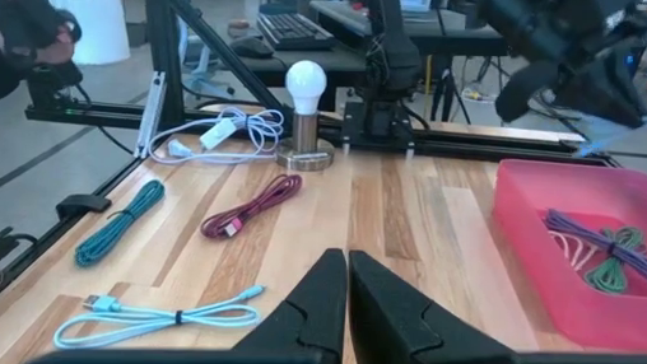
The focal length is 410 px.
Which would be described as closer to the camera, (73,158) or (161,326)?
(161,326)

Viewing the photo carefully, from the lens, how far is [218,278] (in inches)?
16.31

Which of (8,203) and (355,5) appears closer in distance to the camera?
(355,5)

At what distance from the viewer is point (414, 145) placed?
70.3 cm

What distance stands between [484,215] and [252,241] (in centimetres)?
30.5

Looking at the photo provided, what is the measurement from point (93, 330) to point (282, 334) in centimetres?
35.7

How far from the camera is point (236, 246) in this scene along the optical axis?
1.512ft

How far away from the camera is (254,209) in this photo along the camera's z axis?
20.24 inches

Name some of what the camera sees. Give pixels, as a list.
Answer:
- light blue cable (154,321)
- teal cable (119,219)
- maroon cable (254,206)

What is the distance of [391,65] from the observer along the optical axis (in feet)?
2.07

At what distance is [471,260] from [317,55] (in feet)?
2.33

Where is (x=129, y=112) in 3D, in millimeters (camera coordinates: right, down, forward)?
(-358, -128, 756)

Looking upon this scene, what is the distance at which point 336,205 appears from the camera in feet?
1.81

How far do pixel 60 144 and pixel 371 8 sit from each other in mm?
2592

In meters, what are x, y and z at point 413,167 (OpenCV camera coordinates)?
(0.142, -0.023, 0.666)

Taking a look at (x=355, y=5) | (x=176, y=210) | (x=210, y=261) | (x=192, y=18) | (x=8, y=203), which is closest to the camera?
(x=210, y=261)

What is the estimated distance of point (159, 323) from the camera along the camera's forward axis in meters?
0.35

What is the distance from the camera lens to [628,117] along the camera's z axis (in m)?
0.40
